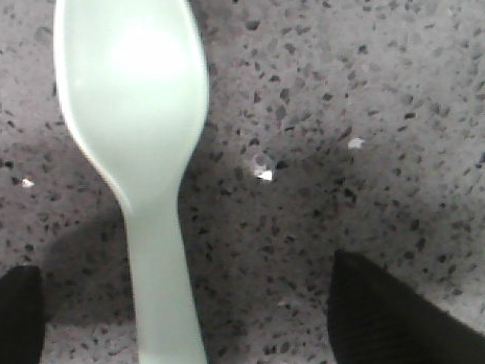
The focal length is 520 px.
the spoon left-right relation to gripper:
left
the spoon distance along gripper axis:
1.7cm
